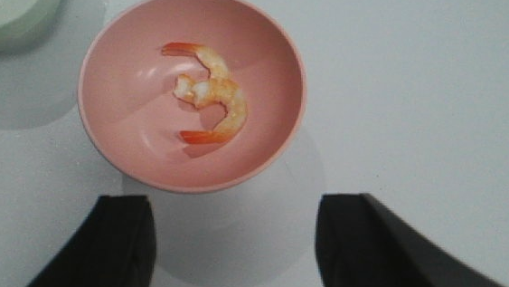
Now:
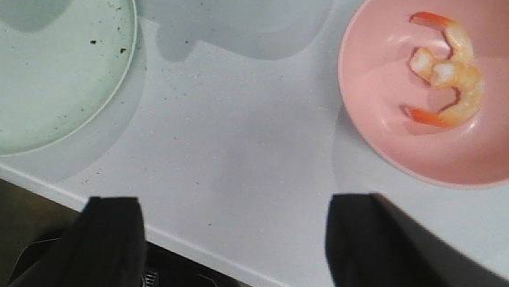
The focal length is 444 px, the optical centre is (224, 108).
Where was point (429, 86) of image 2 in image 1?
[196, 108]
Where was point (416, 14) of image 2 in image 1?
[166, 46]
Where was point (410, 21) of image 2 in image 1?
[163, 54]
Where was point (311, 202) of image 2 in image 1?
hidden
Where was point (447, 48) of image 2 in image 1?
[205, 71]
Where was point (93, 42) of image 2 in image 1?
out of view
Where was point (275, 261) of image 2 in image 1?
out of view
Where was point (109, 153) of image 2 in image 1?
out of view
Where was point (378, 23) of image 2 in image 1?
[128, 61]
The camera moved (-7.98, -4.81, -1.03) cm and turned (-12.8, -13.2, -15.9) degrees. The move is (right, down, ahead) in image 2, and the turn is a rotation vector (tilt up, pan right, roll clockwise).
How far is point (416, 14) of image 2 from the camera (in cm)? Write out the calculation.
Match in image 1: (166, 46)
Lens distortion: small
With the camera's turn undone = (166, 46) rotated by (12.8, 13.2, 15.9) degrees = (302, -60)
Parallax in x = 302 - 416 = -114 px
Pixels from centre = 302 - 224 = 78 px
Depth = (focal length × move right - pixels from centre × move ahead) / parallax = (444 × (-7.98) - 78 × (-1.03)) / (-114) = (-3543.12 - (-80.34)) / (-114) = -3462.78 / (-114) = 30.4 cm
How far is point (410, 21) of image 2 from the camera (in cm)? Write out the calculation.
Match in image 1: (163, 54)
Lens distortion: small
With the camera's turn undone = (163, 54) rotated by (12.8, 13.2, 15.9) degrees = (297, -52)
Parallax in x = 297 - 410 = -113 px
Pixels from centre = 297 - 224 = 73 px
Depth = (focal length × move right - pixels from centre × move ahead) / parallax = (444 × (-7.98) - 73 × (-1.03)) / (-113) = (-3543.12 - (-75.19)) / (-113) = -3467.93 / (-113) = 30.7 cm
